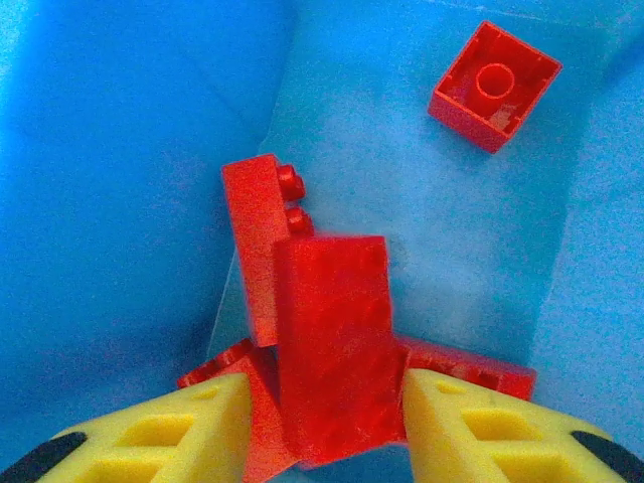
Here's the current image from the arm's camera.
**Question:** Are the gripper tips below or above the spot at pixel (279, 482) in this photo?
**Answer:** above

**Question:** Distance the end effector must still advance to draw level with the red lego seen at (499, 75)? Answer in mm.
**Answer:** ~79 mm

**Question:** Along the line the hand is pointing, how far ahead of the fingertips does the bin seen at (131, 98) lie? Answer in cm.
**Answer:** ~2.5 cm

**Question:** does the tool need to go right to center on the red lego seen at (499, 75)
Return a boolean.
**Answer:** true

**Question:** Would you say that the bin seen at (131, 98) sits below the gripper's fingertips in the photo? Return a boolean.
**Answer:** false

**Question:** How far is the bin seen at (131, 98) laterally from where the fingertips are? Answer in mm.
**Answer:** left: 45 mm

